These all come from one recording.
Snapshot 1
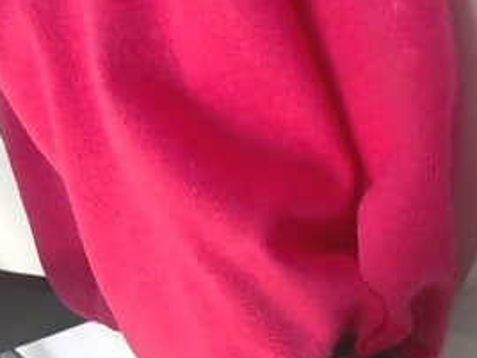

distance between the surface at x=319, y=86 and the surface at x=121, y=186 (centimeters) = 7
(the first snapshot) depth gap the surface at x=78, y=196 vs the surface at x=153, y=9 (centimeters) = 5
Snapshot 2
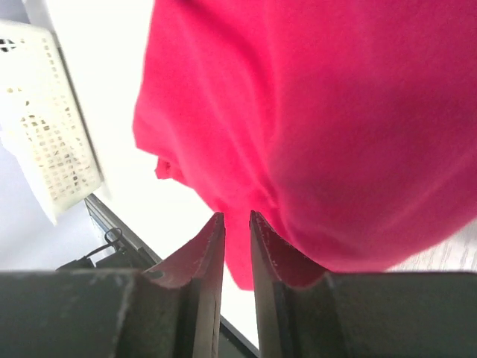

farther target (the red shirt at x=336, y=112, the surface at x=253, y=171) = surface at x=253, y=171
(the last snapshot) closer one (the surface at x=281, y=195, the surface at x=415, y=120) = surface at x=415, y=120
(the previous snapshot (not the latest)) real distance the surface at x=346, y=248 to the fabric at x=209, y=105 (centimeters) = 4
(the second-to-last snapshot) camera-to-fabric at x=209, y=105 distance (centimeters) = 13
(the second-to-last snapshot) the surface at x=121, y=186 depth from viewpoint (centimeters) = 17
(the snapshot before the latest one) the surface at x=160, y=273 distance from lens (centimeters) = 17
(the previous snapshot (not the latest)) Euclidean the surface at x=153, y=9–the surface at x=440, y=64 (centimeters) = 6
